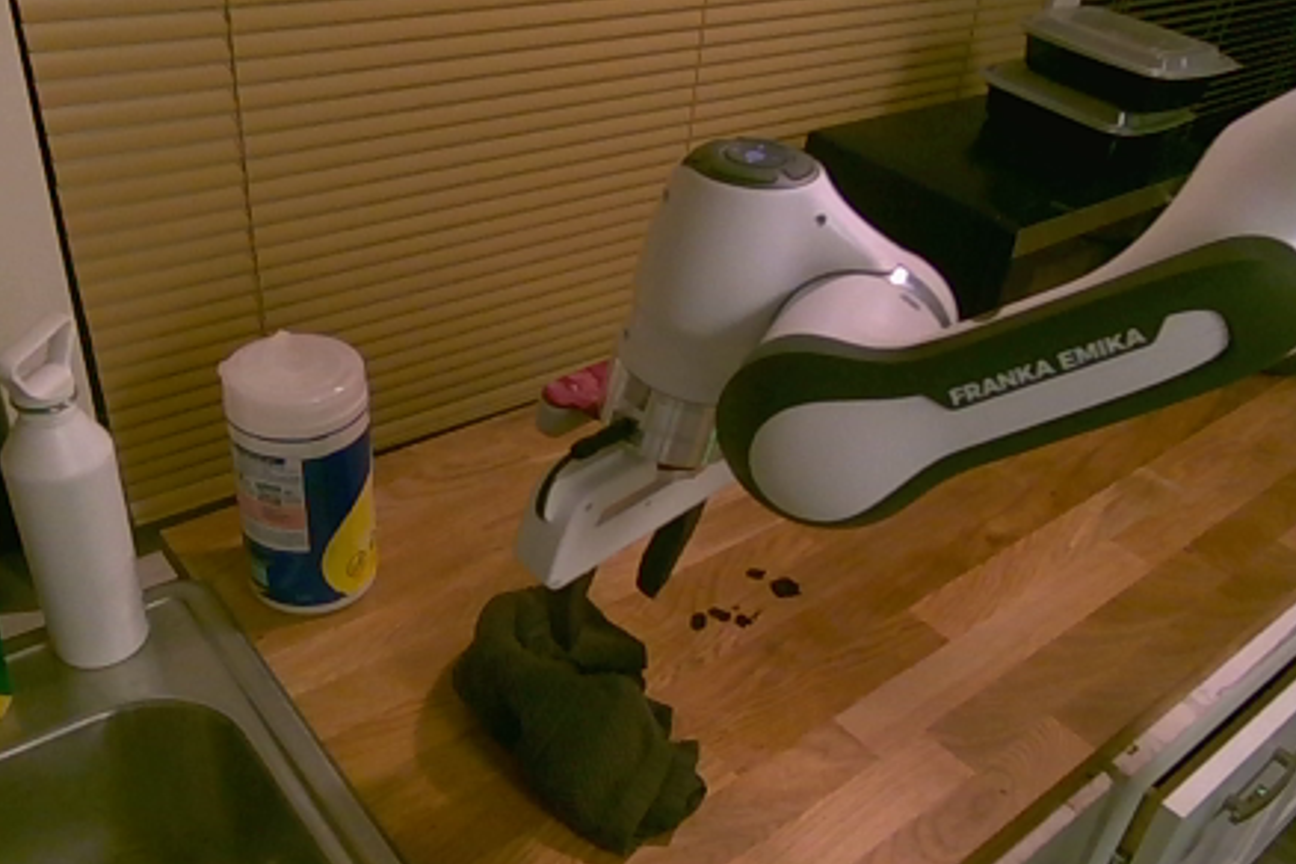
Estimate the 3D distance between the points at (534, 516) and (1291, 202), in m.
0.400
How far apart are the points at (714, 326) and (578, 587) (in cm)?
20.1
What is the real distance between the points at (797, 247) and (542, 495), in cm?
19.2
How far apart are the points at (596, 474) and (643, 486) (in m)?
0.049
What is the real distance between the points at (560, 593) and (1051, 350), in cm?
36.2
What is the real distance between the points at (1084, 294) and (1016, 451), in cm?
7.5
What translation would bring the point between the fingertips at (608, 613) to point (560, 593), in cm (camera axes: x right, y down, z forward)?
-2.9, -2.3, -6.7
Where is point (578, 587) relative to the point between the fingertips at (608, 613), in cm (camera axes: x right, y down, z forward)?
-1.7, -3.0, -8.8
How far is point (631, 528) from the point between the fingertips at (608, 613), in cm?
12.3
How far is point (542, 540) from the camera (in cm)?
67.1
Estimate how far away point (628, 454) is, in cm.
68.0
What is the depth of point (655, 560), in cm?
82.5
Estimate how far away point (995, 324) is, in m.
0.509
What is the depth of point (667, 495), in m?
0.727
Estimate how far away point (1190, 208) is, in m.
0.494
